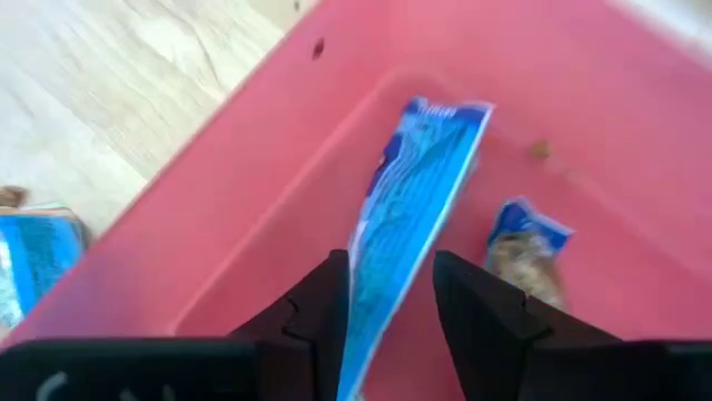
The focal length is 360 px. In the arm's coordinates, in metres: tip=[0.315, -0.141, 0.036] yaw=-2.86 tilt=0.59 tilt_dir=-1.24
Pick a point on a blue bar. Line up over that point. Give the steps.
Blue bar: pixel (406, 212)
Spot straight below the gripper: (391, 264)
Error right in the picture ≈ 0.005 m
Error up in the picture ≈ 0.017 m
Picture right, in the arm's axes = (cos(yaw), sin(yaw)) = (cos(-2.86), sin(-2.86)) = (-0.961, -0.278)
Picture up, in the arm's axes = (-sin(yaw), cos(yaw)) = (0.278, -0.961)
Move = error right · picture right + error up · picture up = 0.005 · (-0.961, -0.278) + 0.017 · (0.278, -0.961) = (0.000, -0.018) m
Target = tip + move = (0.315, -0.141) + (0.000, -0.018) = (0.315, -0.159) m
Length of the move = √(0.000² + (-0.018)²) = 0.018 m
Lined up already (within 0.02 m)? 0.018 < 0.02, so yes
